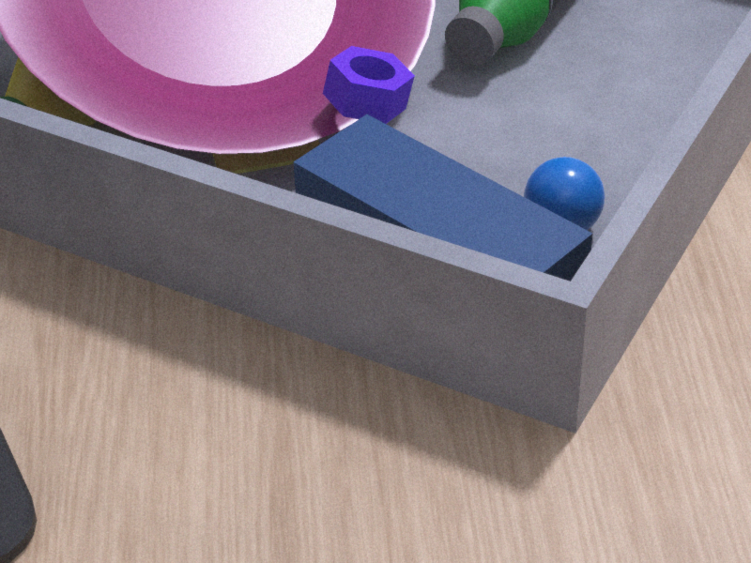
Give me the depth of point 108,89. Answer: approximately 85.0 cm
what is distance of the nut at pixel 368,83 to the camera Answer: approximately 83.6 cm
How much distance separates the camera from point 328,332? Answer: approximately 77.3 cm
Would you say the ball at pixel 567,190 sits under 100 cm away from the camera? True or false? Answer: true
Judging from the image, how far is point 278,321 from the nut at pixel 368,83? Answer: approximately 13.6 cm
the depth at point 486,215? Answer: approximately 77.2 cm
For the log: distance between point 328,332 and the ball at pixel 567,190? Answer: approximately 13.6 cm
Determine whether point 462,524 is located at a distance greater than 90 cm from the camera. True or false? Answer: false
